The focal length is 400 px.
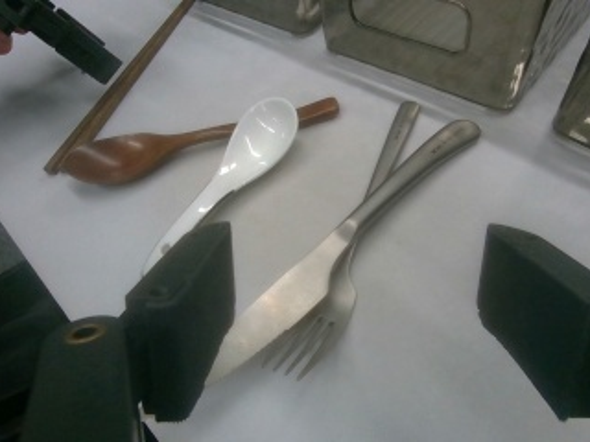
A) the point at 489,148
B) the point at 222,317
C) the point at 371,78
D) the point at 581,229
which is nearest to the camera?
the point at 222,317

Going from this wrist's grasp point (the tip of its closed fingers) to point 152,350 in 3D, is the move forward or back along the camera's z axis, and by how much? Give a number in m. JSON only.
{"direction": "back", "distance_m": 0.041}

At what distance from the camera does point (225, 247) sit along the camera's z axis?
95 millimetres

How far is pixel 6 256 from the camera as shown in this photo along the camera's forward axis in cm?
112.7

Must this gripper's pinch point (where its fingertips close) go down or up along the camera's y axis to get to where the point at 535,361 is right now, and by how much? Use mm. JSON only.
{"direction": "down", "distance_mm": 22}

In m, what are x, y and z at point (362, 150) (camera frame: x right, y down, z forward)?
(0.042, -0.044, 0.246)

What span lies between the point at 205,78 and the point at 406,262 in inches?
8.68

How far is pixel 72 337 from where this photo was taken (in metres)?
0.07

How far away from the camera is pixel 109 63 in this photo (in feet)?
1.01

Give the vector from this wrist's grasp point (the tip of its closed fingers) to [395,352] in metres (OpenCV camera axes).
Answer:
(0.029, 0.052, 0.064)

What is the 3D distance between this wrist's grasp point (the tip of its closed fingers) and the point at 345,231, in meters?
0.09

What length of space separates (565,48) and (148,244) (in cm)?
30.0

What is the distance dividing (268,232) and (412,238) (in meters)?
0.08

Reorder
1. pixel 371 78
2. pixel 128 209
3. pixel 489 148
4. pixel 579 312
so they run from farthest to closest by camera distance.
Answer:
pixel 371 78
pixel 128 209
pixel 489 148
pixel 579 312

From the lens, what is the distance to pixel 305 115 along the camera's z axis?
0.26m

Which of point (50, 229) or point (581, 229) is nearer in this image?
point (581, 229)

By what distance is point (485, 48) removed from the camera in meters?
0.21

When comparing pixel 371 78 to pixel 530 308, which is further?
pixel 371 78

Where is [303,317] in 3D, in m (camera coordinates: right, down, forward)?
(0.004, 0.044, 0.183)

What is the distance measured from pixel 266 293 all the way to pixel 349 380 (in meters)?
0.05

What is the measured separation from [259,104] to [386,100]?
8.5cm

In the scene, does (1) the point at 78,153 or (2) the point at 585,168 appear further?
(1) the point at 78,153

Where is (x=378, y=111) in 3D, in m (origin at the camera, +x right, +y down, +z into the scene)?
(0.056, -0.073, 0.262)

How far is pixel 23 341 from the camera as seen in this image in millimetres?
300

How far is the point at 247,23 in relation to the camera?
35.5 centimetres

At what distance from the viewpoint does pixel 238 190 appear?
0.25m

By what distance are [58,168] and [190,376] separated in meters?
0.27
